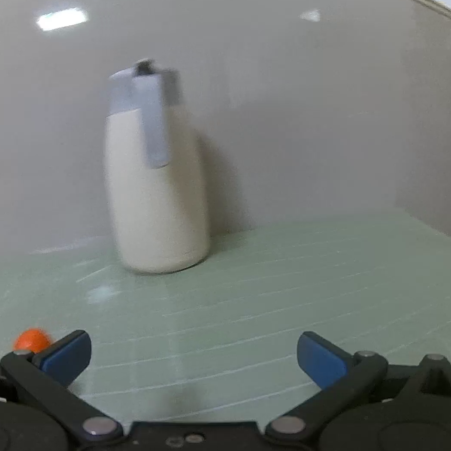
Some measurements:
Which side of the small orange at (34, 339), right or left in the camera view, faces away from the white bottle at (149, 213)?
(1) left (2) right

(1)

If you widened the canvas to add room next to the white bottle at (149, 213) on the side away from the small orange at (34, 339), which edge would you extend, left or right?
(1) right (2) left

(1)

